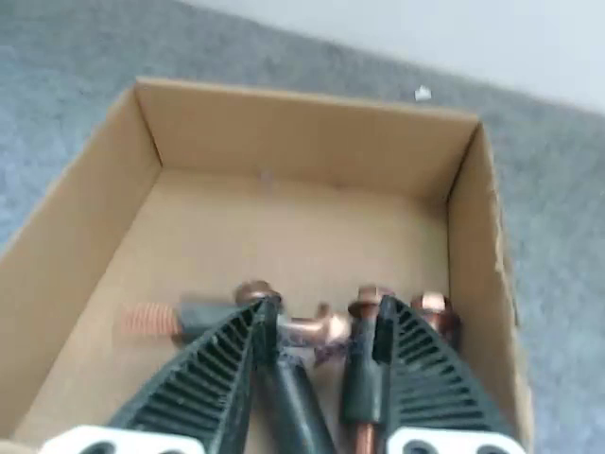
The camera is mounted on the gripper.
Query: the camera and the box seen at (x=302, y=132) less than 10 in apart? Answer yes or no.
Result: yes
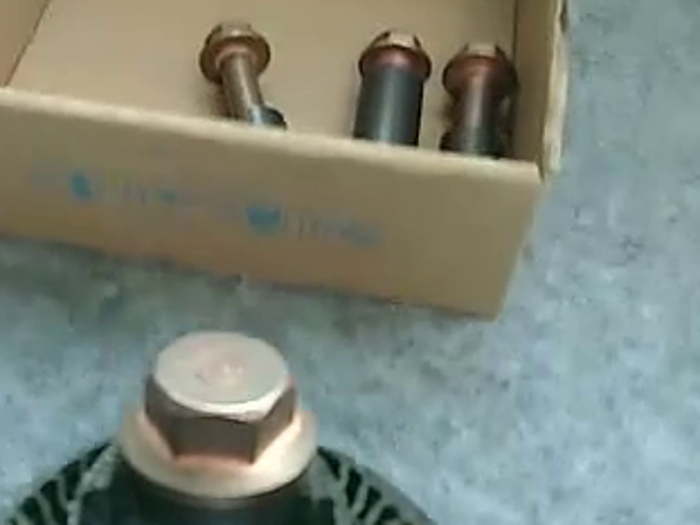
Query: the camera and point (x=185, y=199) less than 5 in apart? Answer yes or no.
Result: no
